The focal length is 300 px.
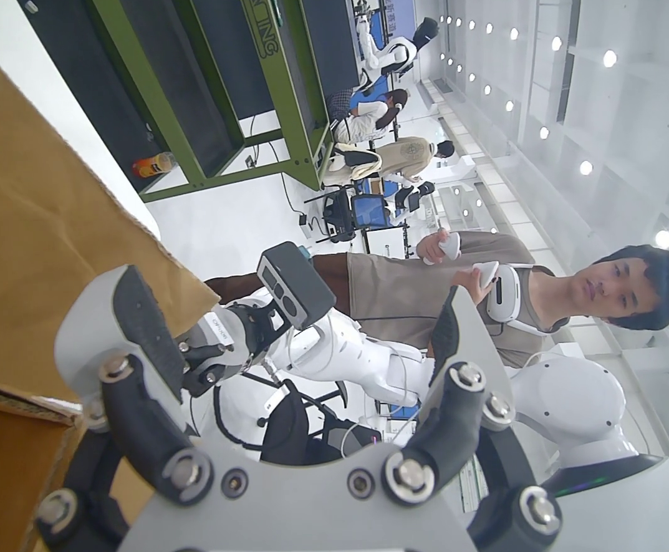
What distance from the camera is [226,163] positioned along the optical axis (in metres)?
0.910

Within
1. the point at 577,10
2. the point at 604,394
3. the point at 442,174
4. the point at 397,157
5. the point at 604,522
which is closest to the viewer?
the point at 604,522

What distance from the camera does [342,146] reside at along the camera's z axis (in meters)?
2.420

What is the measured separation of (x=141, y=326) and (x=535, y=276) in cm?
98.6

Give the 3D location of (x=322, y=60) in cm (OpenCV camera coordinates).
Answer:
(-4.0, -72.5, 98.1)

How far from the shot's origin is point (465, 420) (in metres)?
0.071

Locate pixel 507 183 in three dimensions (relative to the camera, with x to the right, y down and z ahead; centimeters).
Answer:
(316.0, -169.6, 568.4)

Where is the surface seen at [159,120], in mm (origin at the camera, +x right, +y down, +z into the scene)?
(-437, -391, 689)

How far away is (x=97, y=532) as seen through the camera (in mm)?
56

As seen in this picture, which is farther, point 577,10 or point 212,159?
point 577,10

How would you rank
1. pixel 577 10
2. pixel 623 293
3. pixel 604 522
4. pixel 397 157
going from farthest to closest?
pixel 577 10, pixel 397 157, pixel 623 293, pixel 604 522

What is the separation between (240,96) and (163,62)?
33.3 centimetres

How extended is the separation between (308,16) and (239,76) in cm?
28.8

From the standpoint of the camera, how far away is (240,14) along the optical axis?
0.851 metres

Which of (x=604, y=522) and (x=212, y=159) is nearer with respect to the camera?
(x=604, y=522)

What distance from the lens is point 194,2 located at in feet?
2.633

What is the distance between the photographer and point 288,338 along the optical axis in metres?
0.339

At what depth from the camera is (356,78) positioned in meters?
1.048

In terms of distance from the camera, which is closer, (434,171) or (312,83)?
(312,83)

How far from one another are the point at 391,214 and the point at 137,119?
286.1 centimetres

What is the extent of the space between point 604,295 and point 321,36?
1.083m

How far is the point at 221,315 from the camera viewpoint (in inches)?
10.41

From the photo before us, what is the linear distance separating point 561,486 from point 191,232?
1.529 meters
